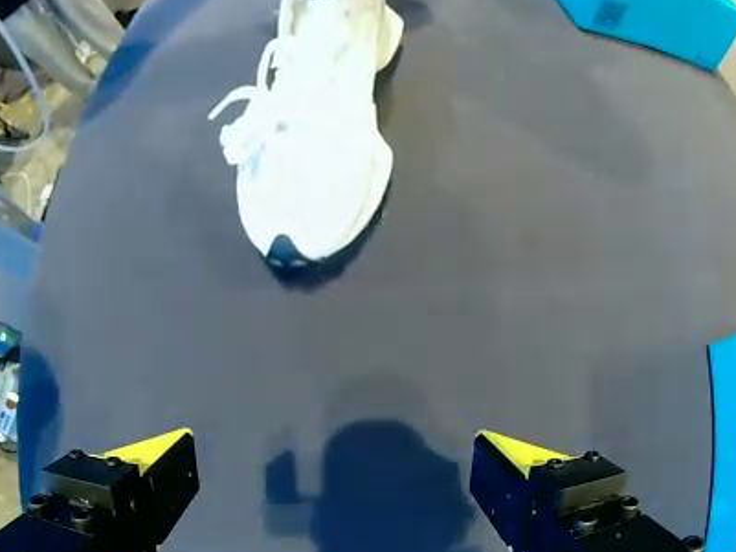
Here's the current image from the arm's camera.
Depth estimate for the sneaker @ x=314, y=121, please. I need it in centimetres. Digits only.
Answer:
23.3
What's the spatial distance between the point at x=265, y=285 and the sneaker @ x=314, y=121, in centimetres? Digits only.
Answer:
12.1
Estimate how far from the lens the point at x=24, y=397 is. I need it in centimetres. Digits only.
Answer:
24.3
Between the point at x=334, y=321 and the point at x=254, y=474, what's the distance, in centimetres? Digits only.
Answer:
12.0
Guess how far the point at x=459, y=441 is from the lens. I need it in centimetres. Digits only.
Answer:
23.3
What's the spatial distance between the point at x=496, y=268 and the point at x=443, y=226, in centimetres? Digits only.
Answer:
5.0
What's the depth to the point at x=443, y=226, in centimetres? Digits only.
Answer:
28.5
